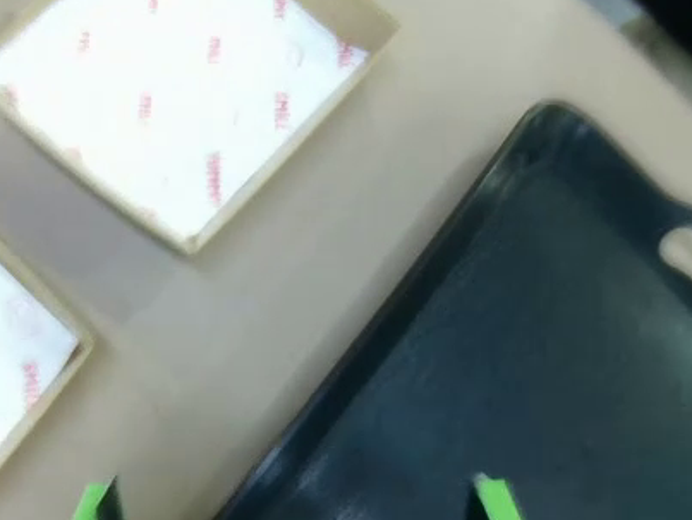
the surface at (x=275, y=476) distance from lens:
235 mm
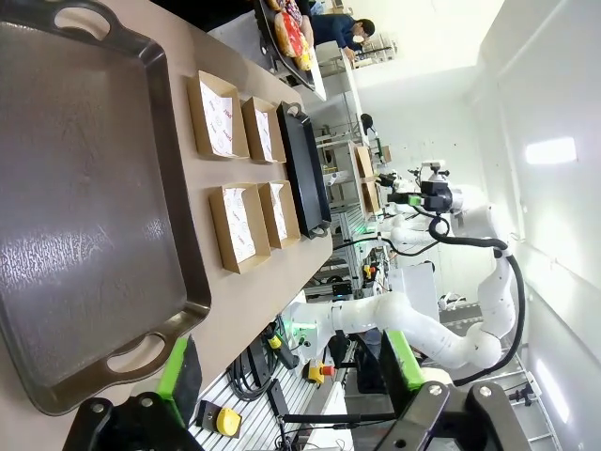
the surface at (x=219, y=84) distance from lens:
568 mm
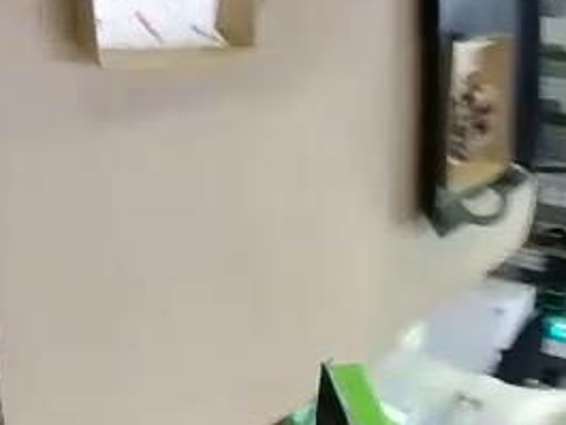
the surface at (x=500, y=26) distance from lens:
856 mm
